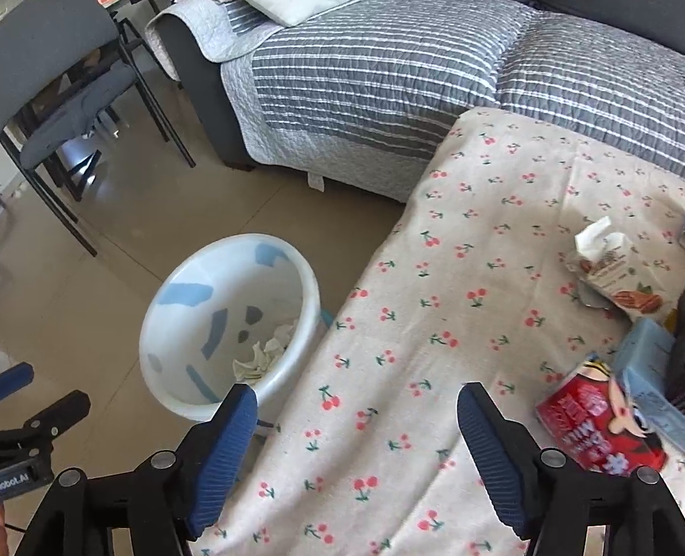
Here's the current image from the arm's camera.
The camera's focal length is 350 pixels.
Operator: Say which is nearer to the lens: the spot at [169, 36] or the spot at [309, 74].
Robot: Pretty sure it's the spot at [309, 74].
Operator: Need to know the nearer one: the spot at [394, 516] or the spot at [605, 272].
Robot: The spot at [394, 516].
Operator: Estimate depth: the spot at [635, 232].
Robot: 23.9 cm.
